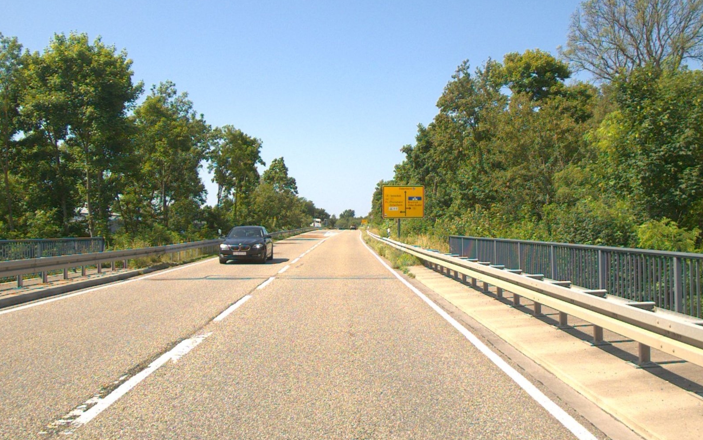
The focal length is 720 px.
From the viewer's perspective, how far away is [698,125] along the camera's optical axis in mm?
24514

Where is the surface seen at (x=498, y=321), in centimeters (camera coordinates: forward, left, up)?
(1047, -215, -142)

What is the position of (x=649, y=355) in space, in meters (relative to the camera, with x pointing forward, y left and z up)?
(7.19, -3.01, -1.30)

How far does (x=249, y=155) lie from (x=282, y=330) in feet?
216

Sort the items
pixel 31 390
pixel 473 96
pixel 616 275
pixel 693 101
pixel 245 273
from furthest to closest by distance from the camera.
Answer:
pixel 473 96
pixel 693 101
pixel 245 273
pixel 616 275
pixel 31 390

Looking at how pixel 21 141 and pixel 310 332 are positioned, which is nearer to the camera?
pixel 310 332

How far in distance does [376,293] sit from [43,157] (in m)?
35.5

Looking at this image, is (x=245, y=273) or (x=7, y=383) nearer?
(x=7, y=383)

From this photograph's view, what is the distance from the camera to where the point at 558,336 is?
351 inches

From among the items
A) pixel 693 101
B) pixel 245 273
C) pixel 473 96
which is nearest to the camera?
pixel 245 273

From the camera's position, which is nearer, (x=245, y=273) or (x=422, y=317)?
(x=422, y=317)

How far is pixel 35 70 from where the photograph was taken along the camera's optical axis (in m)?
36.0

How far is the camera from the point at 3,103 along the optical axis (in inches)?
1679

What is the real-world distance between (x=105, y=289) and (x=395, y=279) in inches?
298

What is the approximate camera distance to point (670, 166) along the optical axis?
24.8 metres

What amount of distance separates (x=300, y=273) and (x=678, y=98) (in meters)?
15.9

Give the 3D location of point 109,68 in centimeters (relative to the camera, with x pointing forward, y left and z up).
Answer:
(3788, 1273, 760)

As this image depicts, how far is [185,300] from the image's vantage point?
13973 mm

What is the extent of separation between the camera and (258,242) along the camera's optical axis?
1172 inches

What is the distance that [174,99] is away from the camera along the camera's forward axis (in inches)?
2382

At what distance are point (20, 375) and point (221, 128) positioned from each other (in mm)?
69444

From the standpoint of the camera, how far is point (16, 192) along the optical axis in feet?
159

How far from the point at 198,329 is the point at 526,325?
15.0 feet
